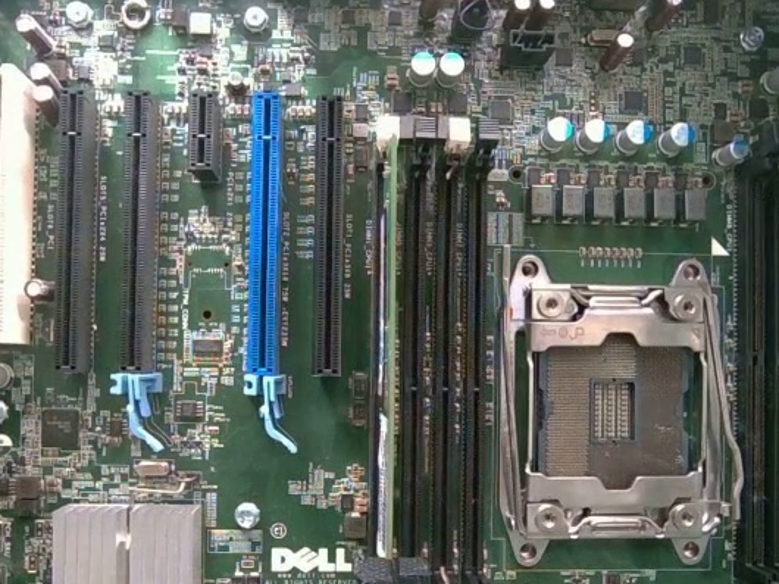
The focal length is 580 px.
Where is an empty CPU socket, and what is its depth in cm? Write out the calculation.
Pixel: (618, 402)
Edges: (611, 289), (614, 538)
Size in pixels = sqrt((614 - 611)**2 + (538 - 289)**2) = 249 px
Actual size ~ 8.2 cm
Distance = focal length * actual size / size in pixels = 580 * 8.2 / 249 = 19.1 cm
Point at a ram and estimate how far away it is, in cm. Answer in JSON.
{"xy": [390, 339], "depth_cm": 18.3}
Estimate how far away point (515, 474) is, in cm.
18.9
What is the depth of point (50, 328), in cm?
19.0
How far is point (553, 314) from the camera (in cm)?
19.0
